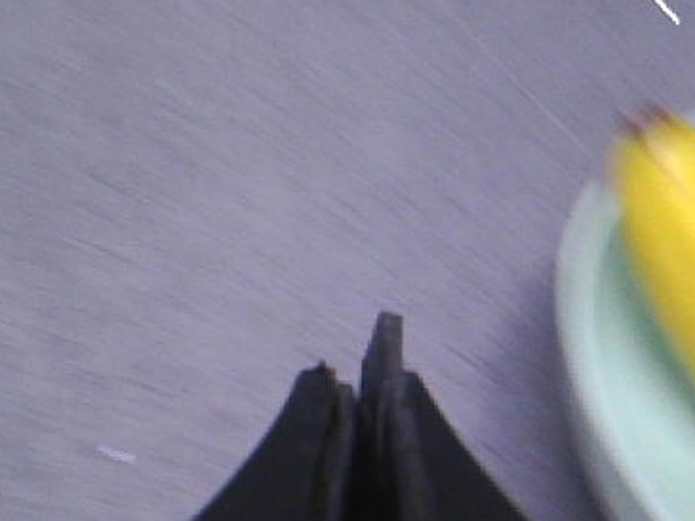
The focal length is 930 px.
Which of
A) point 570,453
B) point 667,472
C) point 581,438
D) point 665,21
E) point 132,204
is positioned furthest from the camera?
point 665,21

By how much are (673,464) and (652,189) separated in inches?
4.15

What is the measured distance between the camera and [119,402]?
0.356 m

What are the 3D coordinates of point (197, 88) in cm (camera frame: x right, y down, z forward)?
(-7.5, -8.6, 46.4)

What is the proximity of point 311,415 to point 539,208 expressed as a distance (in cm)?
33.1

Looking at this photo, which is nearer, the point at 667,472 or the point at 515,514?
the point at 515,514

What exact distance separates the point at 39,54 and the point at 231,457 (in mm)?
247

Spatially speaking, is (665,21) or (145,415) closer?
(145,415)

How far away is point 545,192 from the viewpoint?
1.408 ft

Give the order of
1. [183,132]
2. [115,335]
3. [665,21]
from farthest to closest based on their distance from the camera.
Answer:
1. [665,21]
2. [183,132]
3. [115,335]

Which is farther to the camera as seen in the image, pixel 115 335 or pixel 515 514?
pixel 115 335

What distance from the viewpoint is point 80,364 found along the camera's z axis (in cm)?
36.6

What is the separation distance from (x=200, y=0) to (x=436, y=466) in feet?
1.486

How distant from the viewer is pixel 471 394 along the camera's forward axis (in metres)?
0.362

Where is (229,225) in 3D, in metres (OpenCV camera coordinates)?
(-0.052, -0.016, 0.411)

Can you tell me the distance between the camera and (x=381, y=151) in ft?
1.449

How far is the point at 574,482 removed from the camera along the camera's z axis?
1.119 ft

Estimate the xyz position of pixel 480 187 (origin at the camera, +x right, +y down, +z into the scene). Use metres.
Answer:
(0.062, -0.034, 0.429)

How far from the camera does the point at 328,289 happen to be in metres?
0.391

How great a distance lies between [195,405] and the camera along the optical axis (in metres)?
0.356

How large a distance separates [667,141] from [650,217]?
2.4cm

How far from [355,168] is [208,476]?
6.38 inches

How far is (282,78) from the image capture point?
47.1 cm
